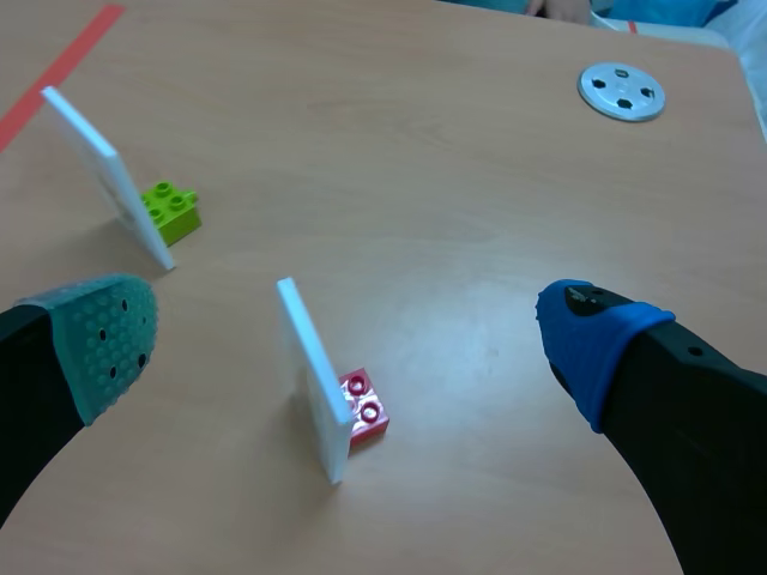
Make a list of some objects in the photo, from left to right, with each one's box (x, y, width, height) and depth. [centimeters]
green toy brick: [141, 182, 60, 64], 30.0 cm
red toy brick: [339, 369, 50, 78], 24.6 cm
white disc with holes: [579, 62, 86, 60], 42.1 cm

